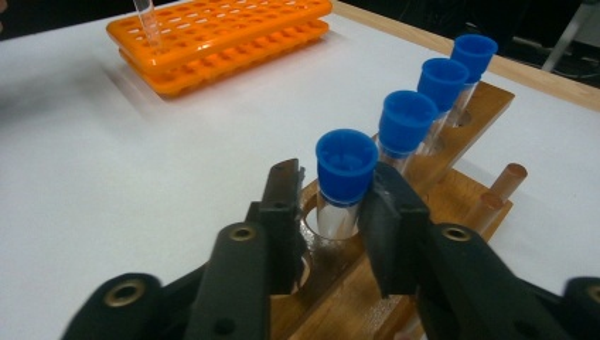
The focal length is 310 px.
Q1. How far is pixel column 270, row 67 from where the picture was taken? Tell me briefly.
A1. 36.5 cm, roughly.

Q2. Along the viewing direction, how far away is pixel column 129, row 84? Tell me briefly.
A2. 34.1 cm, roughly.

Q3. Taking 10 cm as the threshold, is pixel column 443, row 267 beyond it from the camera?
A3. No

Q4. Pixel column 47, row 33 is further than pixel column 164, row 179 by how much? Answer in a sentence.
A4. Pixel column 47, row 33 is farther by 19.4 cm.

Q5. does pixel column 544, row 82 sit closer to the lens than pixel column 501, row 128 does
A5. No

